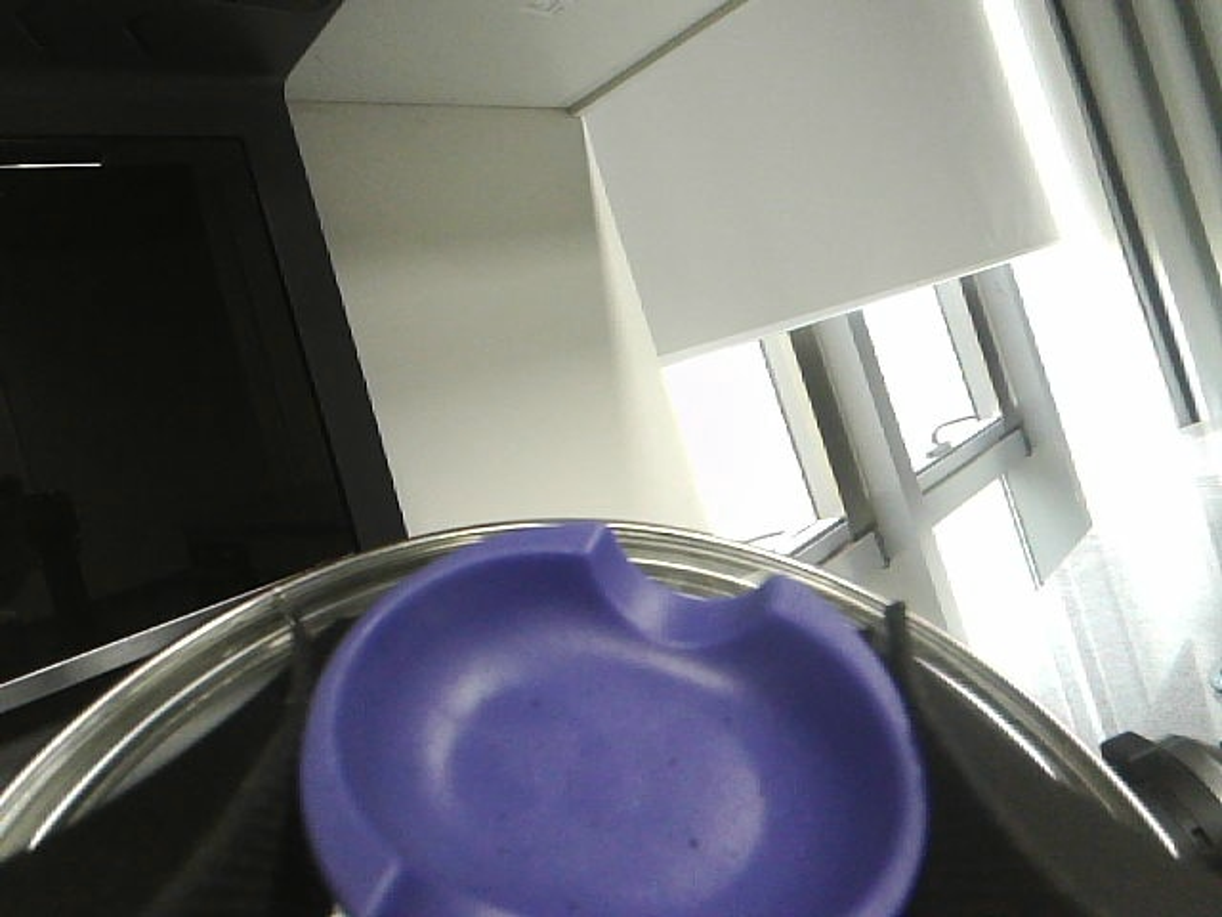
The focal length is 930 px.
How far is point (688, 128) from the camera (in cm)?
117.1
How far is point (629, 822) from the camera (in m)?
0.082
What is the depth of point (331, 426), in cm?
53.0
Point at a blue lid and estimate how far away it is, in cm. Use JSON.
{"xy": [548, 734], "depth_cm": 8.8}
